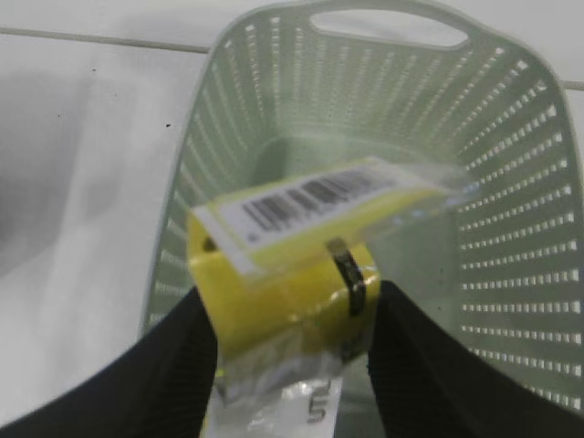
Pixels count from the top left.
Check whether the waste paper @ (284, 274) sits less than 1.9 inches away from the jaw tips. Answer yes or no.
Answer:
Yes
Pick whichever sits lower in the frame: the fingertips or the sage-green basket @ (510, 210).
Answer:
The fingertips
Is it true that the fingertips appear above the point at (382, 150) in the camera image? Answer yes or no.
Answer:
No
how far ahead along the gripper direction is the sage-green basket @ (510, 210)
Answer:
About 3.3 inches
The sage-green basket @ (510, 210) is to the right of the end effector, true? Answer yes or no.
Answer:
Yes
